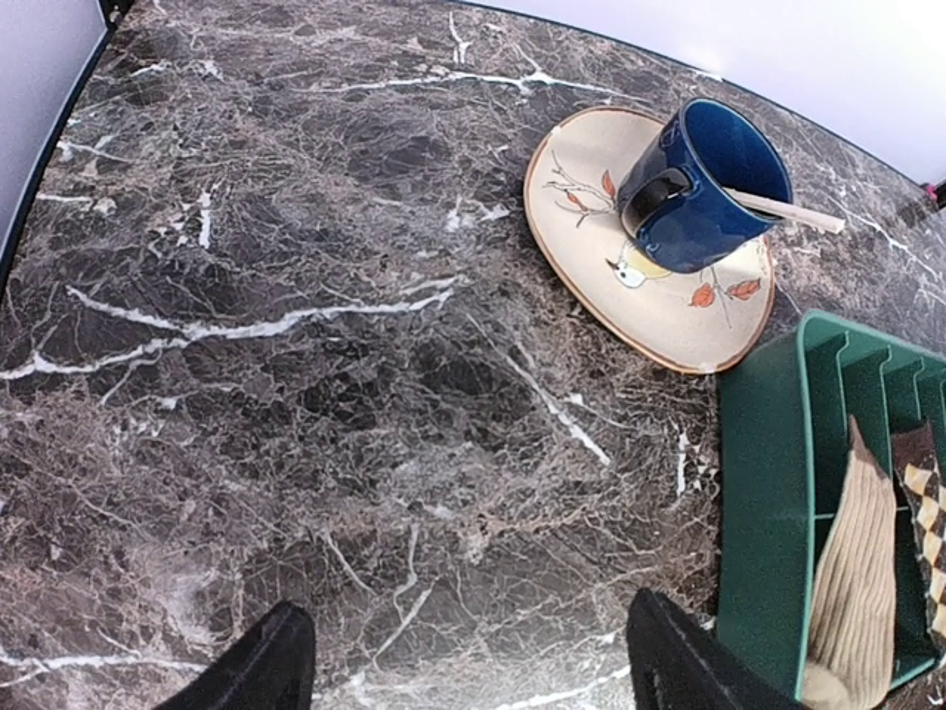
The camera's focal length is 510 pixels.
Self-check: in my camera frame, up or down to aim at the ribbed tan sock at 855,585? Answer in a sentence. It has to go down to point at the ribbed tan sock at 855,585.
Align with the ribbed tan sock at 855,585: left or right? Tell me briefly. Right!
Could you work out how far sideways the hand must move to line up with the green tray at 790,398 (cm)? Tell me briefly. Roughly 17.3 centimetres right for the green tray at 790,398.
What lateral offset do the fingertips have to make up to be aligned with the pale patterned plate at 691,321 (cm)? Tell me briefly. Approximately 14.6 centimetres right.
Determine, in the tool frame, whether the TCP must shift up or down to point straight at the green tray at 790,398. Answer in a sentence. In the gripper frame, the vertical direction toward the green tray at 790,398 is down.
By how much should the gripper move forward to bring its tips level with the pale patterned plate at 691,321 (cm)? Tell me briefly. Around 22.9 centimetres forward.
